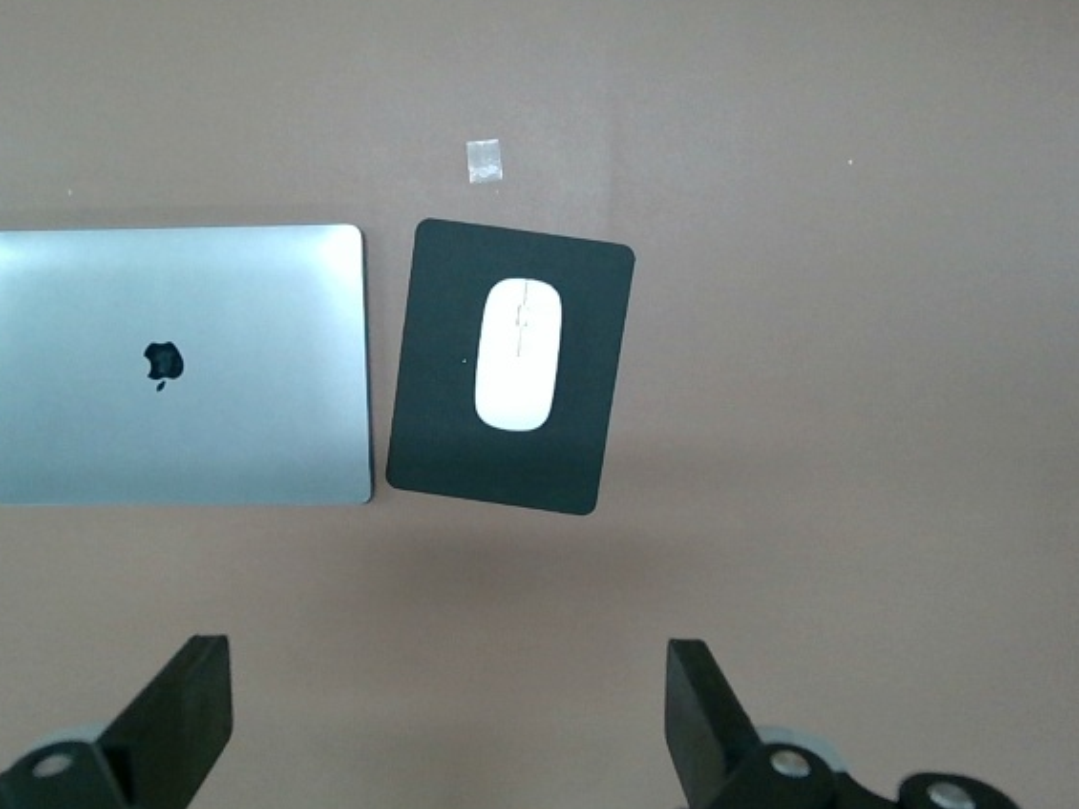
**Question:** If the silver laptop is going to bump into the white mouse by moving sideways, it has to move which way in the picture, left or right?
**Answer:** right

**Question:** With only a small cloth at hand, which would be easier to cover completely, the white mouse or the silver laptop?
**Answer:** the white mouse

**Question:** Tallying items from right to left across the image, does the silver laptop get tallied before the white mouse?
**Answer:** no

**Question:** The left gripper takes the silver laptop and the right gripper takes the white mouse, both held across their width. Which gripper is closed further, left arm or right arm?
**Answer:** right arm

